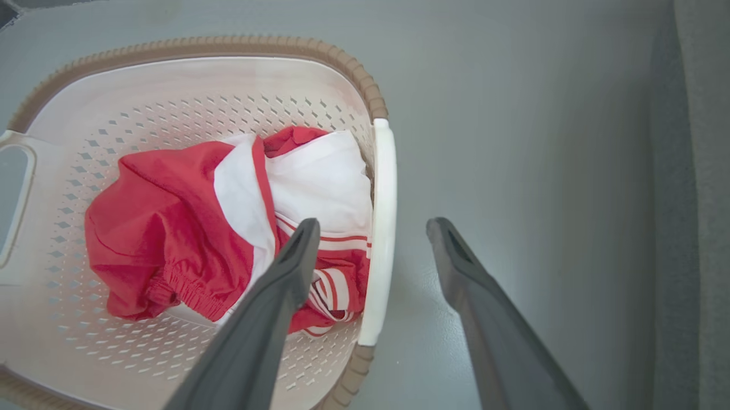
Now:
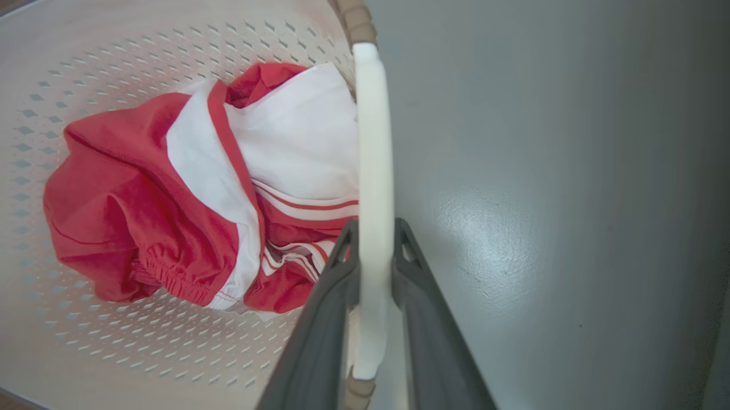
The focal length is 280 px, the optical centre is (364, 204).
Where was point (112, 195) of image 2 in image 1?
[158, 214]
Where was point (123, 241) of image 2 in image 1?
[151, 257]
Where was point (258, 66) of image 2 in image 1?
[291, 128]
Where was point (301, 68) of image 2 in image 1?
[324, 132]
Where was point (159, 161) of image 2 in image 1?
[203, 190]
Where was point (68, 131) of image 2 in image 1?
[122, 161]
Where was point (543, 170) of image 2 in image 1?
[508, 224]
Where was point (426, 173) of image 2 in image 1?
[415, 221]
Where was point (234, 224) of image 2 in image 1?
[252, 249]
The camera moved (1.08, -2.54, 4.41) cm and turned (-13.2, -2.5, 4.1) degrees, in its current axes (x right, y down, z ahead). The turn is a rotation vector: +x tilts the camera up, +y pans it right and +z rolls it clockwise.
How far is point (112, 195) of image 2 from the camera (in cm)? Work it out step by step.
In image 1: (158, 214)
Lens distortion: too large to triangulate
Depth by eye ≈ 17.9 cm
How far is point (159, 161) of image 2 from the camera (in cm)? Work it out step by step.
In image 1: (203, 190)
Lens distortion: small
With the camera's turn undone = (203, 190) rotated by (13.2, 2.5, -4.1) degrees = (211, 136)
Shift in x = 211 - 159 = 52 px
Pixels from centre = 211 - 364 = -153 px
Depth = (focal length × move right - pixels from centre × move ahead) / shift = (280 × 1.08 - (-153) × 4.41) / 52 = (302.4 - (-674.73)) / 52 = 977.13 / 52 = 18.8 cm
